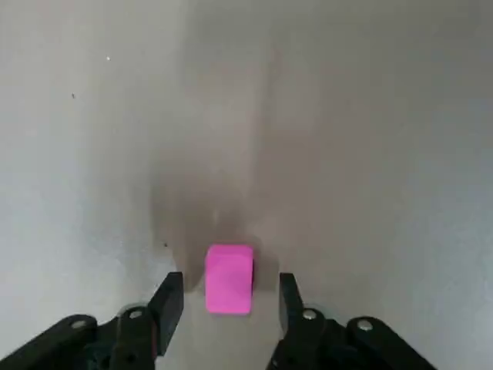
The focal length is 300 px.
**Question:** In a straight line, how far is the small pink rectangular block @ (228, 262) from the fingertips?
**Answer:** 18 mm

